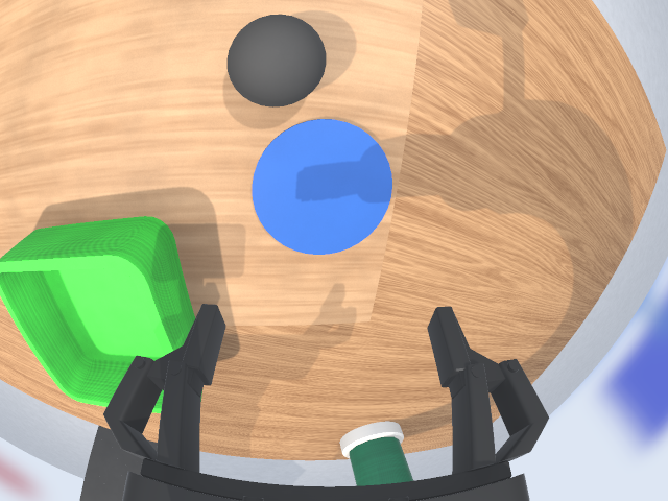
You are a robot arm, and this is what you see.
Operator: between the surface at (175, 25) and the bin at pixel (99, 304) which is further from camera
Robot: bin at pixel (99, 304)
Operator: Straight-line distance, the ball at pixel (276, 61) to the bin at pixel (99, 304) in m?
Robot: 0.220
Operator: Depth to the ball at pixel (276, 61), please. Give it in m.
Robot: 0.098
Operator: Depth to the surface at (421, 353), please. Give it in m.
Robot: 0.276
